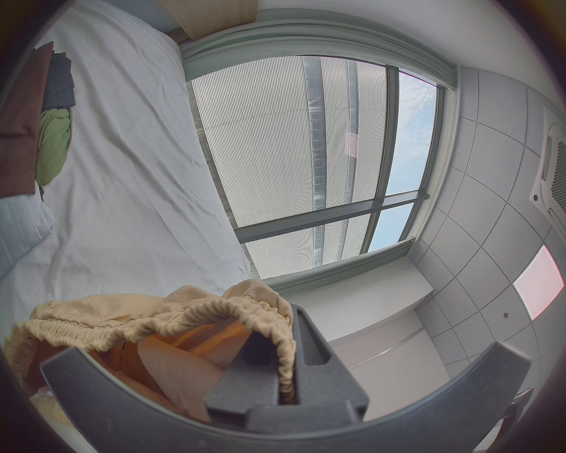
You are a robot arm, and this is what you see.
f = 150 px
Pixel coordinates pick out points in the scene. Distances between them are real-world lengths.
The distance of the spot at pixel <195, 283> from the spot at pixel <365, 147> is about 1.66 m.
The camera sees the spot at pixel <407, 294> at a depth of 1.79 m.
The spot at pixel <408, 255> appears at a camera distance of 2.25 m.
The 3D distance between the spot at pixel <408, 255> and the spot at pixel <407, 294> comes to 0.77 m.
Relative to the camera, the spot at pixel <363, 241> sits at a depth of 2.01 m.
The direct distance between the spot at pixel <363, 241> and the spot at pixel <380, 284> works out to 0.75 m.
